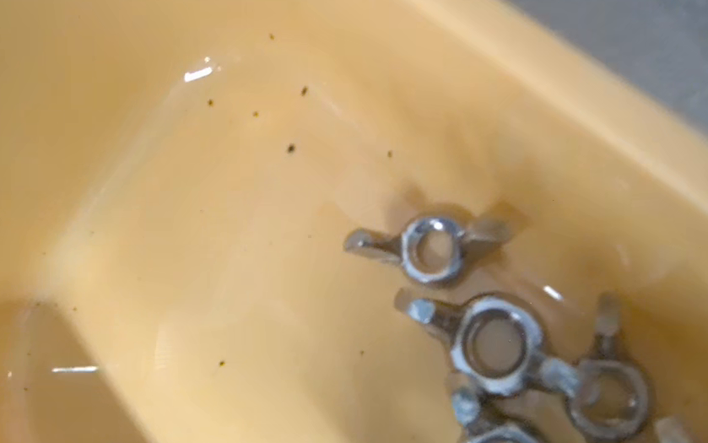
dist the spot at (274, 317) to the spot at (178, 277) in centimeters? No need to be exact.
3
How far does the spot at (120, 290) lie from the point of view of this shot in centimeters? No need to be exact.
16
How far back from the lens is the spot at (206, 111) in centimeters? No need to be exact.
17
